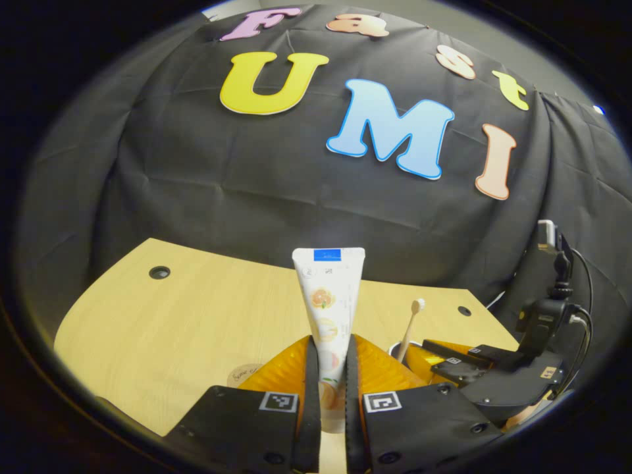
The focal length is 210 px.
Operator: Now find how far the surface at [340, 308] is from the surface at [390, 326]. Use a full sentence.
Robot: Taking depth into account, the surface at [390, 326] and the surface at [340, 308] are 45.2 centimetres apart.
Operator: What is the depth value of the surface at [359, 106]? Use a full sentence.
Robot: The z-distance from the camera to the surface at [359, 106] is 58.9 centimetres.
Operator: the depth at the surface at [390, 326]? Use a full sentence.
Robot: The depth at the surface at [390, 326] is 46.0 centimetres.
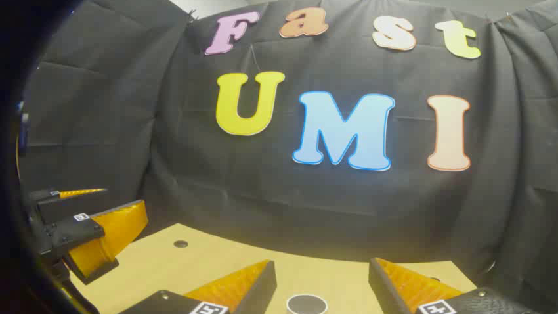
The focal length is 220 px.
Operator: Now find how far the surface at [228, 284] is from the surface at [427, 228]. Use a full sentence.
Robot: Taking depth into account, the surface at [427, 228] and the surface at [228, 284] are 78.4 centimetres apart.
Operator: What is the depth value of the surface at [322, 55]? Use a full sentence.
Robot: The z-distance from the camera to the surface at [322, 55] is 80.1 centimetres.
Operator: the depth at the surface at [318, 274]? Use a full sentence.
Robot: The depth at the surface at [318, 274] is 55.7 centimetres.
